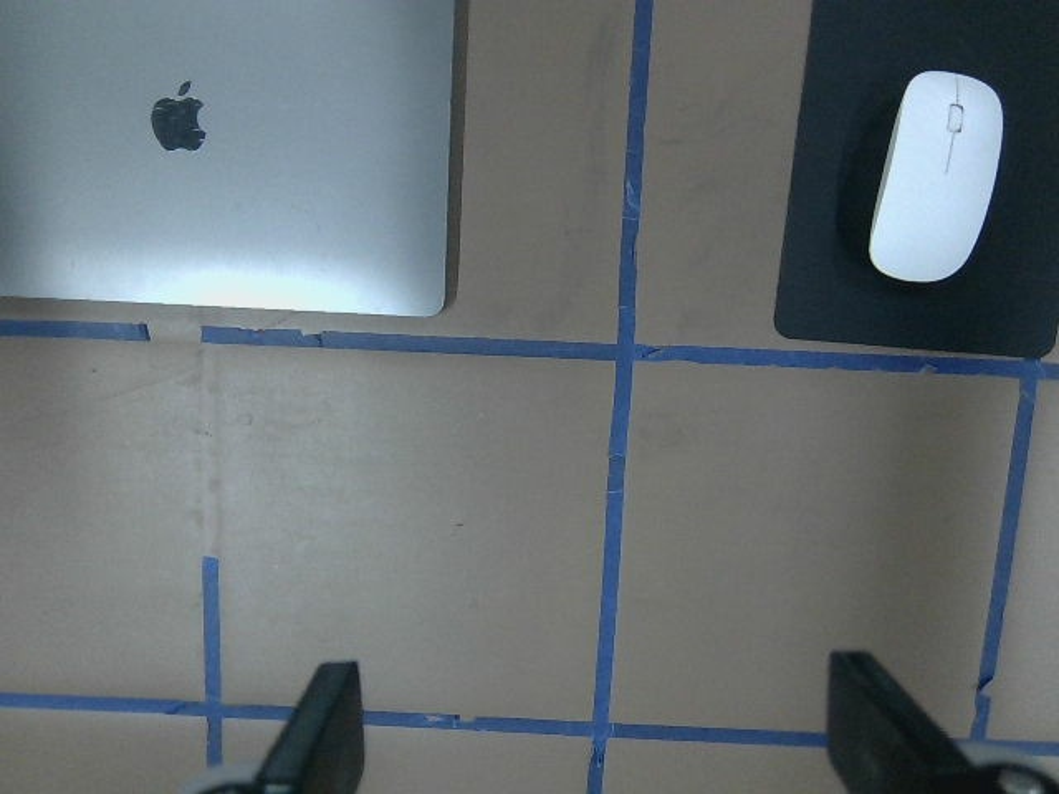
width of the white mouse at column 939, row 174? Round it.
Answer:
About 6 cm.
